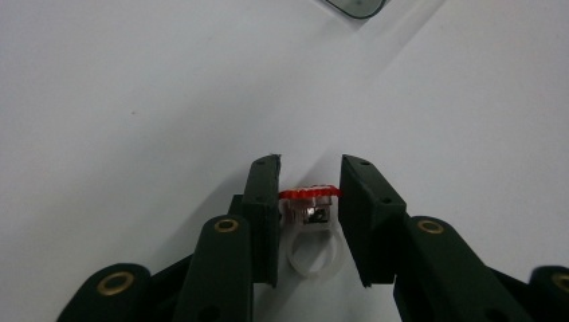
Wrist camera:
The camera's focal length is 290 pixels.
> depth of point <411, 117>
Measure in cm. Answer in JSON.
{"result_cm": 14.1}
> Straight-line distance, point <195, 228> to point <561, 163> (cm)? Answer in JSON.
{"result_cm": 17.3}
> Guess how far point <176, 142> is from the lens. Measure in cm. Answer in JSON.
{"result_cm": 12.6}
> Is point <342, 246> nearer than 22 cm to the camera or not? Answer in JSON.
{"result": true}
